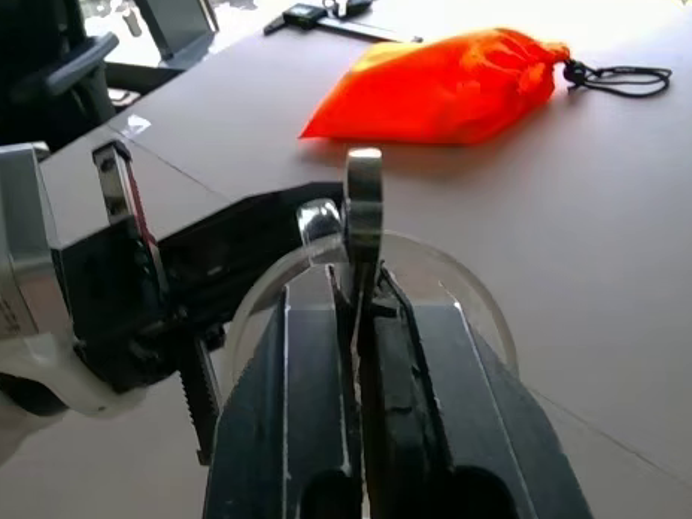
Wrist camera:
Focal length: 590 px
Can you tell how far the spot at pixel (202, 352) is from the camera? Answer: Depth: 19.1 cm.
Could you figure out which of the spot at pixel (202, 240) and the spot at pixel (682, 236) is farther away? Answer: I think the spot at pixel (682, 236).
Would the spot at pixel (659, 296) be more than 14 cm from the camera in this shot? Answer: Yes.
